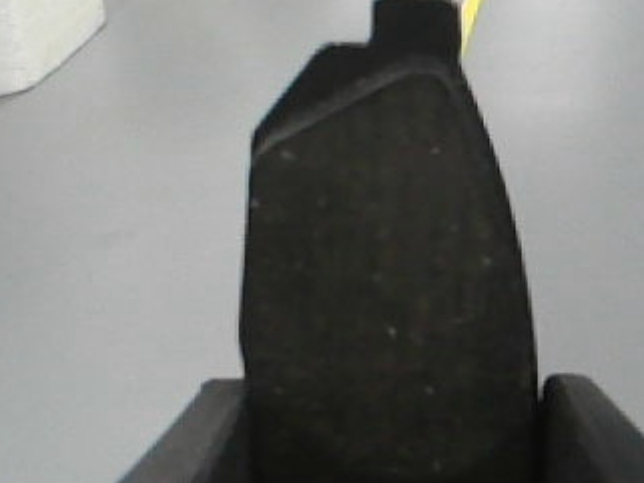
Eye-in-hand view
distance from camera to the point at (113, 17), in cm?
Approximately 350.3 centimetres.
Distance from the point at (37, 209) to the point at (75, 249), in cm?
Approximately 23.5 centimetres.
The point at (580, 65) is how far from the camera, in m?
Approximately 2.857 metres.
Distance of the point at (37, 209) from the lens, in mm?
Approximately 2352 millimetres.
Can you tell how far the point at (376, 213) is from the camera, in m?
Approximately 0.124 metres.
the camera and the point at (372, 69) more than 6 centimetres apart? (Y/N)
Y.
